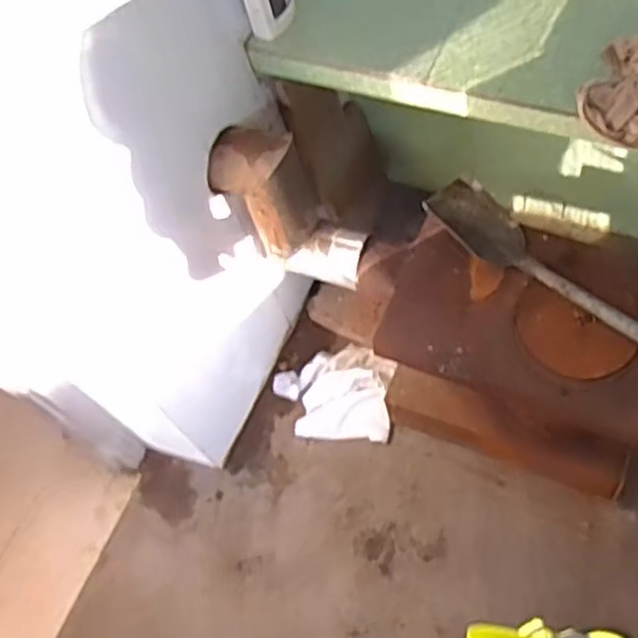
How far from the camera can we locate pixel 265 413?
58.80 inches

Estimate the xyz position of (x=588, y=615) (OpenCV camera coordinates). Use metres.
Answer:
(0.455, 0.495, 1.240)

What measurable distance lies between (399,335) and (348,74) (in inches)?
15.97

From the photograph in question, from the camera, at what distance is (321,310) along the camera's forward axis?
5.075ft

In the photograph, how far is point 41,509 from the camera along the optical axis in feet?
5.093

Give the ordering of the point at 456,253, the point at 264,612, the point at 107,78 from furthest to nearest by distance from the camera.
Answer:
the point at 264,612, the point at 456,253, the point at 107,78

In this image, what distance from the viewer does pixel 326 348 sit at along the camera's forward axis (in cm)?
153.8

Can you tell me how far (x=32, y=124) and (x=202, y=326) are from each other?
1.979 feet

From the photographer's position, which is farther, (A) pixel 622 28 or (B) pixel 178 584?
(B) pixel 178 584

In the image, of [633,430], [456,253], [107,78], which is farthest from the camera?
[456,253]

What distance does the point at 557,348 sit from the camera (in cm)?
107.0

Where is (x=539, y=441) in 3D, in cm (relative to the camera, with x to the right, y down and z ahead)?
(39.1, 21.5, 127.7)

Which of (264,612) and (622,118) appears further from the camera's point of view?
(264,612)

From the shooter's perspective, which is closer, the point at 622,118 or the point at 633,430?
the point at 622,118

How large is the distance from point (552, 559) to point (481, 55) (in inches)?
33.78

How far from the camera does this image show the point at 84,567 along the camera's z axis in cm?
144.7

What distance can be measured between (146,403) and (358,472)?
1.351ft

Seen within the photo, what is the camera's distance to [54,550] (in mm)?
1488

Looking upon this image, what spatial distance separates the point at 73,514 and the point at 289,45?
98.1 cm

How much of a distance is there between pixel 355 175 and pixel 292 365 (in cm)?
41.3

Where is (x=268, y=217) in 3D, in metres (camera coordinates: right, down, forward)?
(-0.077, -0.160, 1.140)

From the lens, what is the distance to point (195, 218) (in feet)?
3.591

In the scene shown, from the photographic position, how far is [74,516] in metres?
1.506
